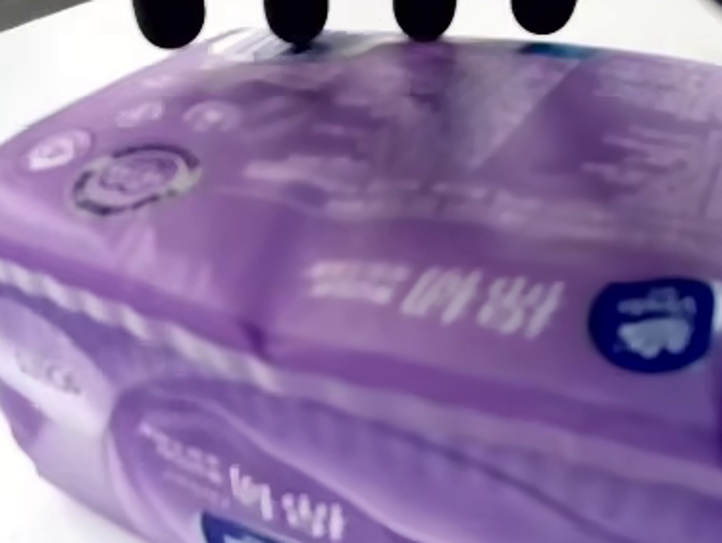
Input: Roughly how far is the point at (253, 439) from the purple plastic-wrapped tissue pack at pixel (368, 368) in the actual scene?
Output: 2.7 centimeters
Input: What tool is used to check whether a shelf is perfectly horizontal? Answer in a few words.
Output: A spirit level
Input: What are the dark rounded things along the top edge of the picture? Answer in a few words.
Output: Probably the gripper's fingertips
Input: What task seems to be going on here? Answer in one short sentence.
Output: The gripper seems to be reaching for or handling a plastic-wrapped package.
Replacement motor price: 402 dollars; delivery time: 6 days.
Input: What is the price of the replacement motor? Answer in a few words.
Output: 402 dollars
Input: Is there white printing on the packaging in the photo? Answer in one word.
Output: Yes
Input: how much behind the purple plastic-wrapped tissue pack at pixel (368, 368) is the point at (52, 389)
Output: 4.7 centimeters
